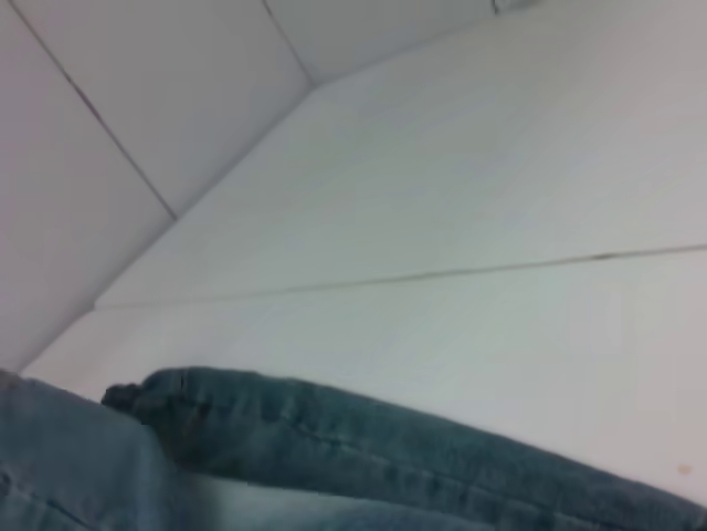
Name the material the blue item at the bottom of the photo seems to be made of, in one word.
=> Denim
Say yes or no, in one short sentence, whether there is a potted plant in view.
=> No, there is no potted plant in view.
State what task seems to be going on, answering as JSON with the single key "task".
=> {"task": "handling or folding a garment"}
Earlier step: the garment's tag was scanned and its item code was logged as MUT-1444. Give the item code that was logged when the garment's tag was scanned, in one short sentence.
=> The logged item code was MUT-1444.
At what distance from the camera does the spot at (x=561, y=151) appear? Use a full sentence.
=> Measured from the camera, the spot at (x=561, y=151) is 56 cm away.
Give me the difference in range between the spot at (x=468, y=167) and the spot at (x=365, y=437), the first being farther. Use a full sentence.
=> From the camera, the spot at (x=468, y=167) is more distant than the spot at (x=365, y=437) by 24 cm.
